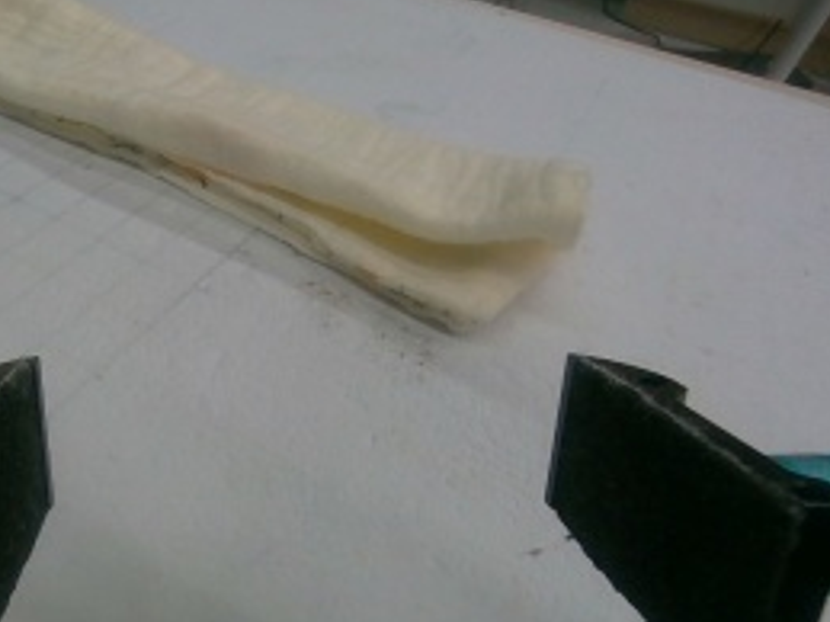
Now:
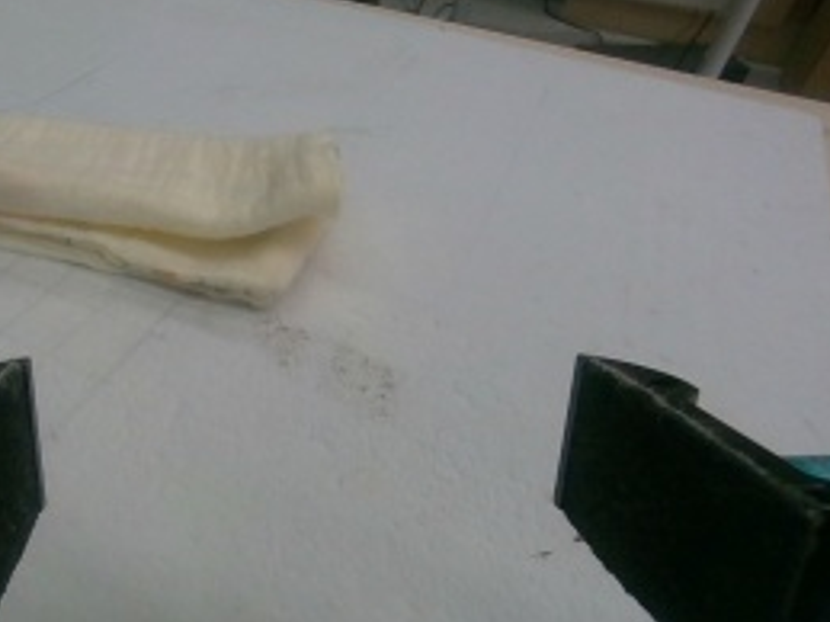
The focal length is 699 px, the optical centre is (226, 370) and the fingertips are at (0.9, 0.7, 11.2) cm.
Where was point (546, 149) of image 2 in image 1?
[601, 138]
